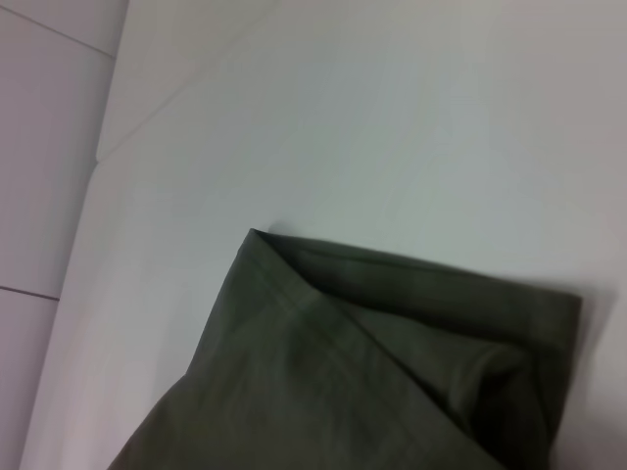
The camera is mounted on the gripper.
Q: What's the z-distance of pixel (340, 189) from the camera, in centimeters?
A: 34.5cm.
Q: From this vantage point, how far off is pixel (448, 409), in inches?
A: 8.8in.
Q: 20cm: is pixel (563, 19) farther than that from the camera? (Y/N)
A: Y.
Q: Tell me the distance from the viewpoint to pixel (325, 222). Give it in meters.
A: 0.347m.
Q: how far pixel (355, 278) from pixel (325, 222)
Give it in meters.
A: 0.055m.
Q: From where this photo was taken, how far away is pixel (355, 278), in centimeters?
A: 30.2cm.
